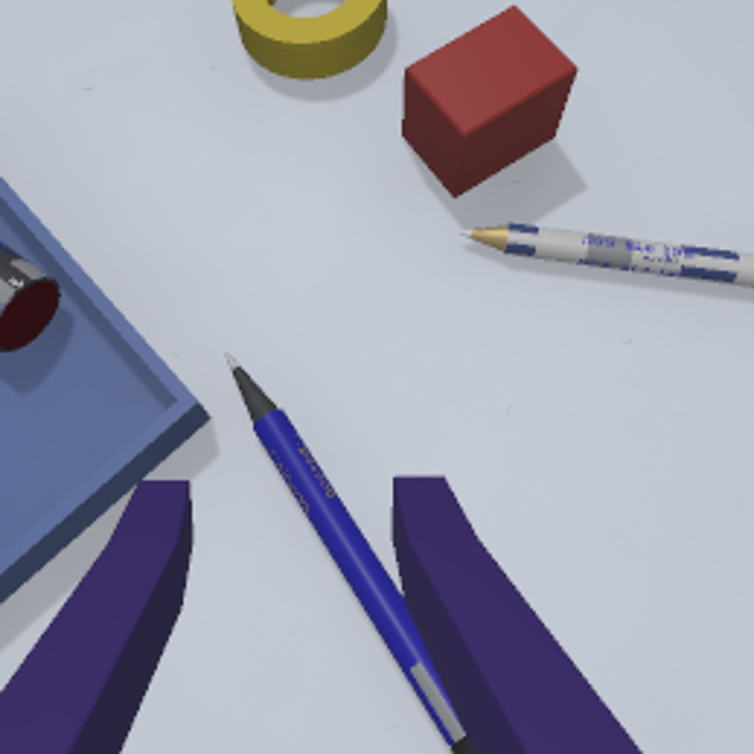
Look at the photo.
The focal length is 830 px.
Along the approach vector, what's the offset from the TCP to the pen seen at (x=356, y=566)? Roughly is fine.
about 2 inches
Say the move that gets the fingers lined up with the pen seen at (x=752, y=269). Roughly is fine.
right 5 inches and up 0 inches
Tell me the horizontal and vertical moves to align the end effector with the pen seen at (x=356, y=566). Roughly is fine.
right 1 inch and down 2 inches
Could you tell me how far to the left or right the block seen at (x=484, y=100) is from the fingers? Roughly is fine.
right 2 inches
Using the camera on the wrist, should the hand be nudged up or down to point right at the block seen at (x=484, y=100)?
up
